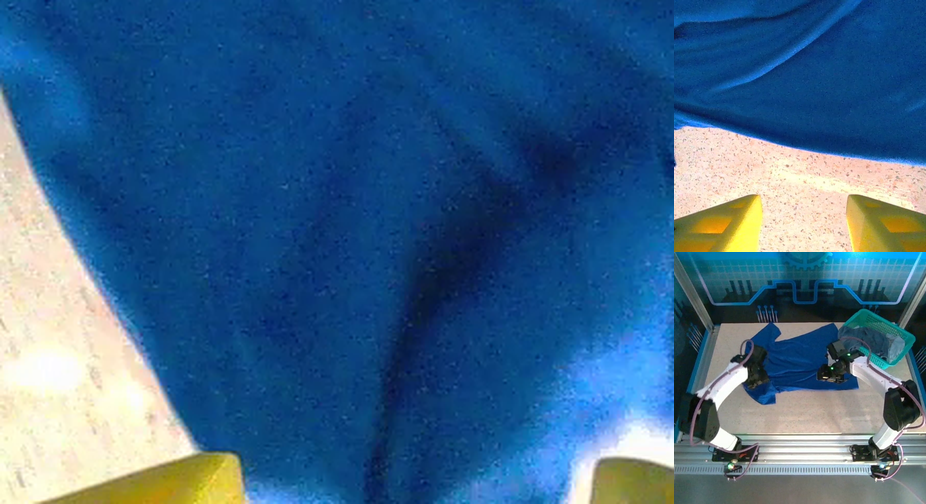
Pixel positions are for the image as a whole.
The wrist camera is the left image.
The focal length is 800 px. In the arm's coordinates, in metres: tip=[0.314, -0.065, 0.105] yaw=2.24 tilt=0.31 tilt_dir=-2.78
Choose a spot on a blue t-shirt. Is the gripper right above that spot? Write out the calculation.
Blue t-shirt: at (568, 85)
Spot straight below the gripper: (381, 288)
Offset right in the picture ≈ 0.042 m
Offset up in the picture ≈ 0.046 m
Picture right, in the arm's axes = (cos(yaw), sin(yaw)) = (cos(2.24), sin(2.24)) = (-0.620, 0.784)
Picture up, in the arm's axes = (-sin(yaw), cos(yaw)) = (-0.784, -0.620)
Move = offset right · picture right + offset up · picture up = 0.042 · (-0.620, 0.784) + 0.046 · (-0.784, -0.620) = (-0.062, 0.004) m
Goal = tip + move = (0.314, -0.065) + (-0.062, 0.004) = (0.252, -0.061) m
Length of the move = √((-0.062)² + 0.004²) = 0.062 m
Lined up (within 0.02 m)? 0.062 ≥ 0.02, so no
